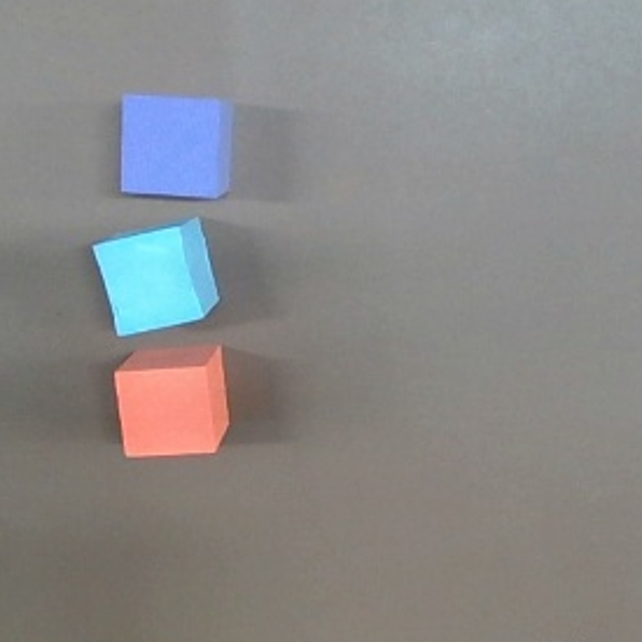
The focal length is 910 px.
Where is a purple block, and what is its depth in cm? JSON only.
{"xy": [176, 148], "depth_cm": 55.2}
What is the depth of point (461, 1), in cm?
58.2
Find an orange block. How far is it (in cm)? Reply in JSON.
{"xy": [169, 402], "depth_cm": 59.7}
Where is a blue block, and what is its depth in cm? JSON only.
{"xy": [157, 276], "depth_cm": 57.4}
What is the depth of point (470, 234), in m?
0.619
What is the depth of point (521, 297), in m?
0.629
